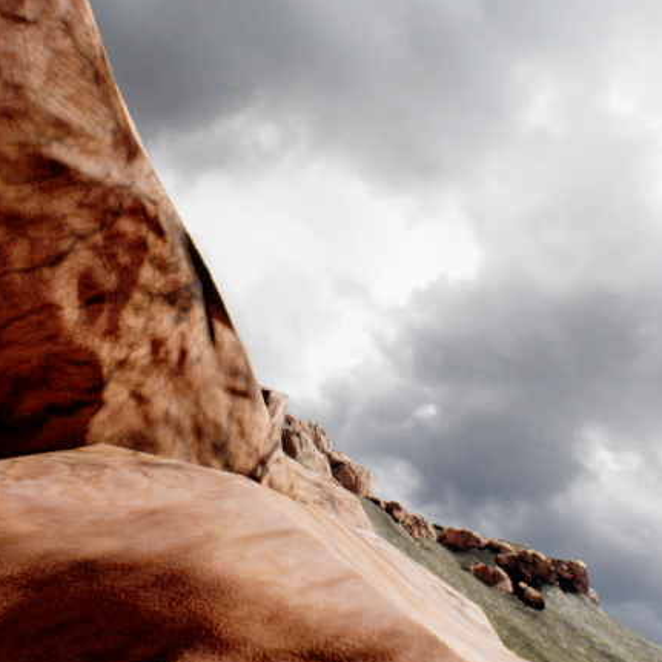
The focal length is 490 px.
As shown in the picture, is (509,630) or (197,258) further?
(509,630)

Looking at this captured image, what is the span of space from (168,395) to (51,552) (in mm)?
3742

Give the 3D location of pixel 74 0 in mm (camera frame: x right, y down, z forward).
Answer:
(-3486, -4453, 6614)

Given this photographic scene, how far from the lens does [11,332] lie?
566 cm

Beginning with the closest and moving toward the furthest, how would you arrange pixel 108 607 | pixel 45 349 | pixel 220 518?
pixel 108 607
pixel 220 518
pixel 45 349

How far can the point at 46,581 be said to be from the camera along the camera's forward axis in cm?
305

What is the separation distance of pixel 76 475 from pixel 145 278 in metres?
3.02

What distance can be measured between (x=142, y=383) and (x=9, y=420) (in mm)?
1641

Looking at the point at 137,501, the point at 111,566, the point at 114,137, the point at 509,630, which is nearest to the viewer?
the point at 111,566

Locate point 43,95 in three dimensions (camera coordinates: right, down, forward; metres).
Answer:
(-3.54, -2.88, 5.97)

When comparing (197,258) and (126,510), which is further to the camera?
(197,258)

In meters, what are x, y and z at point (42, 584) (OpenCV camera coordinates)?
(-1.84, 1.61, 3.01)

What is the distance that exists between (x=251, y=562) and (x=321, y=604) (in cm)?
67

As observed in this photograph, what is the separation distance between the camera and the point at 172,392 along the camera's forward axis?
7.22 metres

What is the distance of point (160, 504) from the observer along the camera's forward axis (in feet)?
14.7

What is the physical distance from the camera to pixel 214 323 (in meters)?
8.18

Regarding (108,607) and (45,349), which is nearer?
(108,607)

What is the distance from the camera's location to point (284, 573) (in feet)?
10.8

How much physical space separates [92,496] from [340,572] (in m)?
2.68

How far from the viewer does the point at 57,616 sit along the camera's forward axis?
2662mm

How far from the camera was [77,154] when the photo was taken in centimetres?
618

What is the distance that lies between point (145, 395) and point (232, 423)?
1.92 meters

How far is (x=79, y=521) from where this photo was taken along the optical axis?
4057mm
